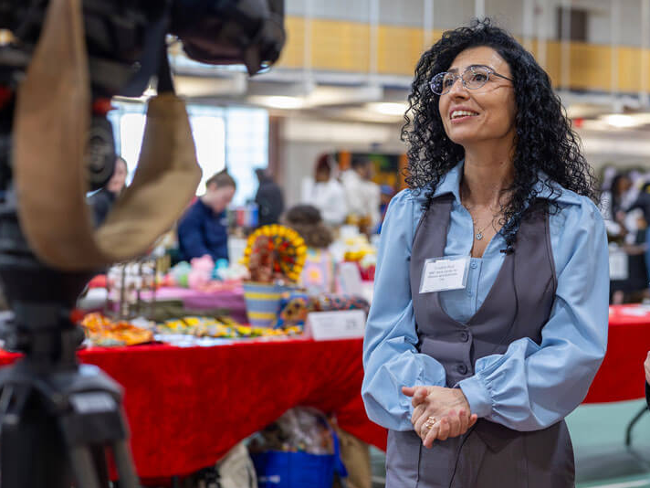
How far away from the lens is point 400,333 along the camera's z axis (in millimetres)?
2078

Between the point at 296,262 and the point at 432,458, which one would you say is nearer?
the point at 432,458

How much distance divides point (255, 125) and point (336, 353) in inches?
480

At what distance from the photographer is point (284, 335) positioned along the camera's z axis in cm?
435

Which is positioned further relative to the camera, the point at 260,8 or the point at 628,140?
the point at 628,140

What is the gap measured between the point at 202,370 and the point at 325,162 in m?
7.54

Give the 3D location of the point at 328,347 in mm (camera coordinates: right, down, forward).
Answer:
(14, 403, 4261)

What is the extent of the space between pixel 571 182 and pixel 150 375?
2.13 meters

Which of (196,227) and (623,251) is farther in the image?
(623,251)

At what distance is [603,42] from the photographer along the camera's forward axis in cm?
1835

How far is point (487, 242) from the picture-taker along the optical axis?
2.08m

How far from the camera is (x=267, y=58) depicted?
1.29m

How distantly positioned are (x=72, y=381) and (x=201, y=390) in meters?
2.95

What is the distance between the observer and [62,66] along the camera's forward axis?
3.25ft

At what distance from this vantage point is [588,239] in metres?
2.01

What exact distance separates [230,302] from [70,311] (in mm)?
4196

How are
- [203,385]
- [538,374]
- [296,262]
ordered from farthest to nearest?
[296,262] > [203,385] > [538,374]

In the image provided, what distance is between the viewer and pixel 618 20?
18452mm

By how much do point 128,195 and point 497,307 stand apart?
0.96 m

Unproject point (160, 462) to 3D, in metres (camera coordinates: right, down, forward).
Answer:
(-0.58, 0.77, 3.95)

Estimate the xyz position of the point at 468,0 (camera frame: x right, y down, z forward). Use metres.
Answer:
(2.27, -3.86, 17.01)

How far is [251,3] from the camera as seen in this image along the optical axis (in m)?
1.22

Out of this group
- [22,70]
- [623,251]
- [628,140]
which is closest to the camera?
[22,70]
